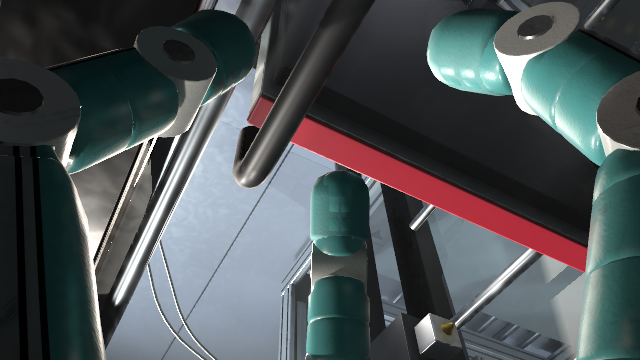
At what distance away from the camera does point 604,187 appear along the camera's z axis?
70 mm

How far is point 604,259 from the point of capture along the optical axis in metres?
0.063

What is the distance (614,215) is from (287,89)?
0.318 feet

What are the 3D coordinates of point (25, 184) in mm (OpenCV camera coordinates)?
(-37, 1, 64)

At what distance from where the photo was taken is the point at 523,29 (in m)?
0.099

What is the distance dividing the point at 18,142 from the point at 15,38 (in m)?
0.131

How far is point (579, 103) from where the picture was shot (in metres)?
0.082

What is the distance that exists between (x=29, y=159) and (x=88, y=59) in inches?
1.08

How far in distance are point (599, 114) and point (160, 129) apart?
0.246 feet

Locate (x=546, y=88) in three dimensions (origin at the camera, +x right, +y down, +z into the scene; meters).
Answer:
(0.040, -0.016, 0.089)

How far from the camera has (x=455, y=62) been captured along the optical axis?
0.112 metres

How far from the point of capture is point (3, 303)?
5.4 cm

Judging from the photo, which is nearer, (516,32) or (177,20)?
(516,32)

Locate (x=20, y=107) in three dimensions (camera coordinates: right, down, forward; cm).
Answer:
(-4.2, -1.0, 7.1)

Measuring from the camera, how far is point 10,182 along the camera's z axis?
0.063 metres

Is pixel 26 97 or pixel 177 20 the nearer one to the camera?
pixel 26 97

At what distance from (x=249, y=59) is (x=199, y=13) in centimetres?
1.5

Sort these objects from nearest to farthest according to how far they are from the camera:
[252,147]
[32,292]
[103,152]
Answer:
[32,292] < [103,152] < [252,147]

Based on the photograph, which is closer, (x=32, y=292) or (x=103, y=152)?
(x=32, y=292)

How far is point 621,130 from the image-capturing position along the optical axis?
0.071 metres

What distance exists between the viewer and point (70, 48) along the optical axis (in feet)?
0.579

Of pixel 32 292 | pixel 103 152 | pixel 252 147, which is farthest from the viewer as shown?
pixel 252 147

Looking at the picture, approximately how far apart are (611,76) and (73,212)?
82mm
